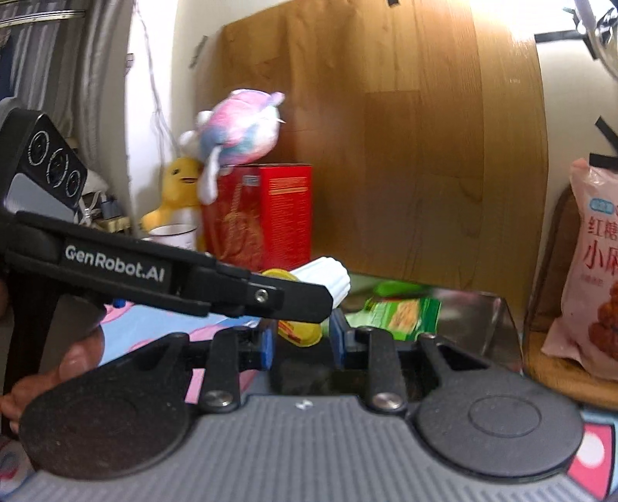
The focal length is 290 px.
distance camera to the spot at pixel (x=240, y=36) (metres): 0.49
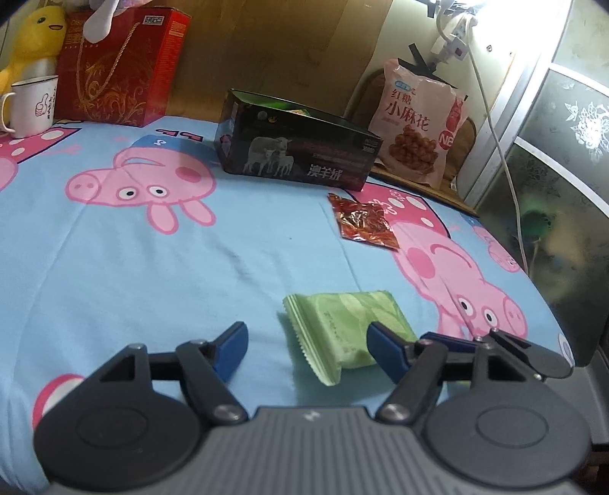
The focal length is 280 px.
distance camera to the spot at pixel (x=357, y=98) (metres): 0.52
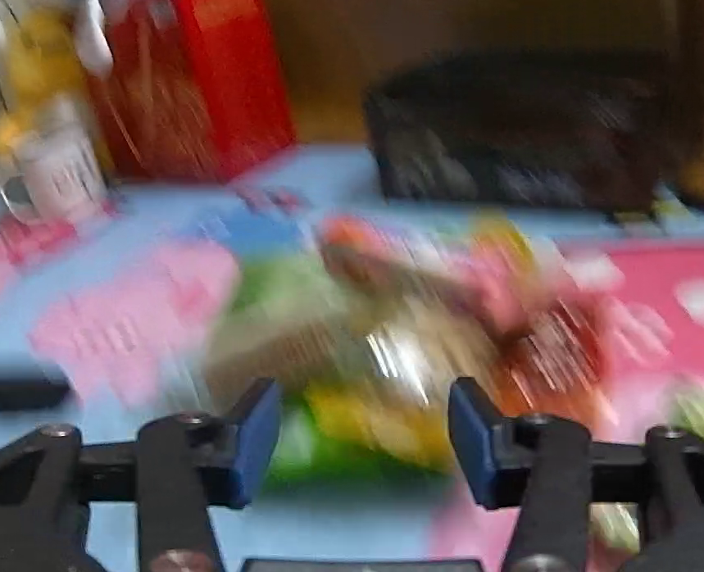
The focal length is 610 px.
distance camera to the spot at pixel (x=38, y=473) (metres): 0.08
